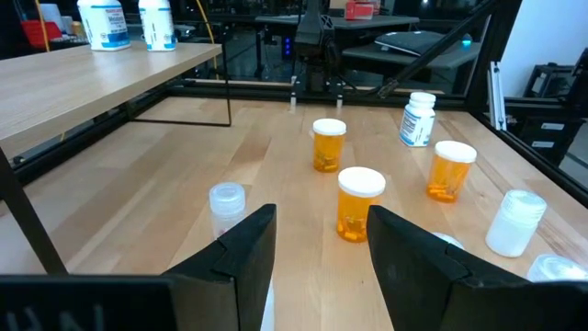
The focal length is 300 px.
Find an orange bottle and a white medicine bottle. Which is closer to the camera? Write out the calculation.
Orange bottle: at (456, 154), depth ≈ 34.5 cm
White medicine bottle: at (419, 114), depth ≈ 48.9 cm
Comparison: 34.5 < 48.9
Closer: orange bottle
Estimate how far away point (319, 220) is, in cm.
33.9
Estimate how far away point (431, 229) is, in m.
0.330
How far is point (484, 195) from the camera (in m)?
0.392
